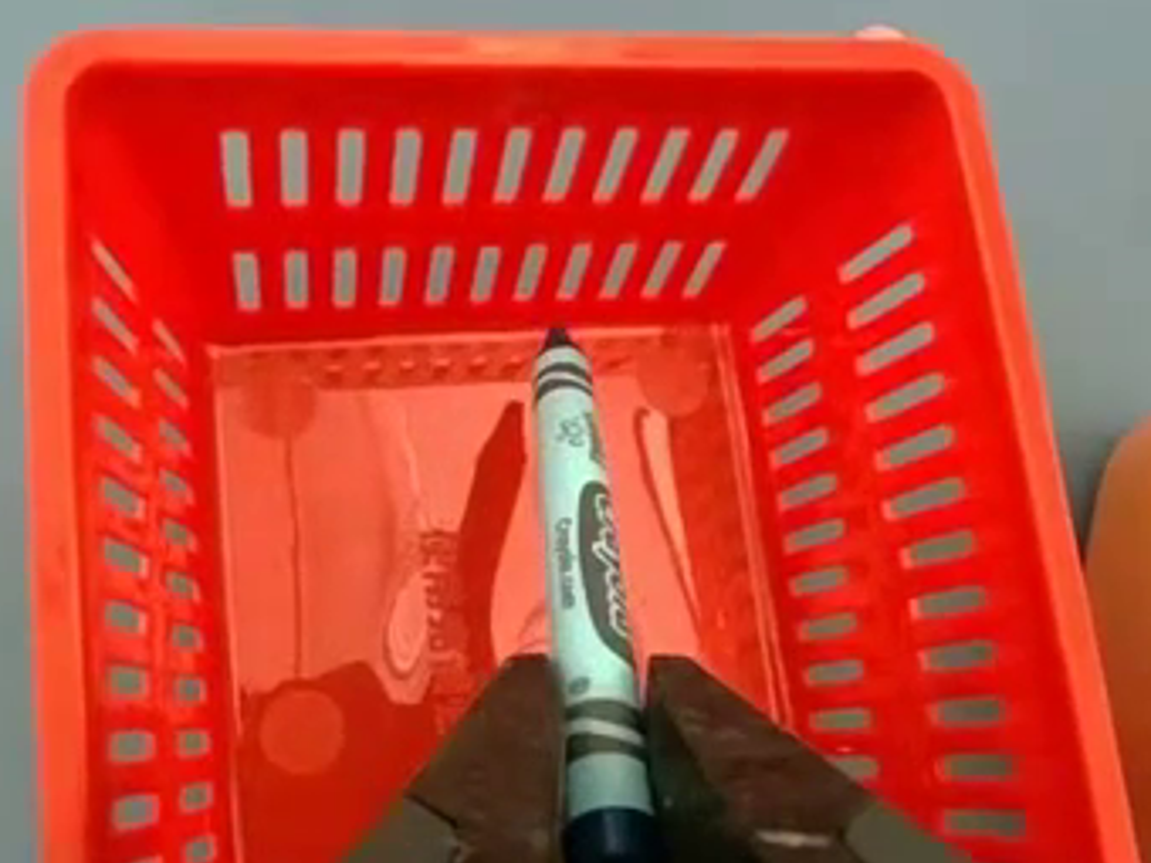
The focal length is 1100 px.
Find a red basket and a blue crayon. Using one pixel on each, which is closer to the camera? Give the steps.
Red basket: at (326, 208), depth ≈ 14.5 cm
Blue crayon: at (614, 834), depth ≈ 8.7 cm
Comparison: 8.7 < 14.5
Answer: blue crayon
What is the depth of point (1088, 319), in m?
0.20
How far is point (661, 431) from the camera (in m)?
0.18
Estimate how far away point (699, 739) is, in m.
0.08
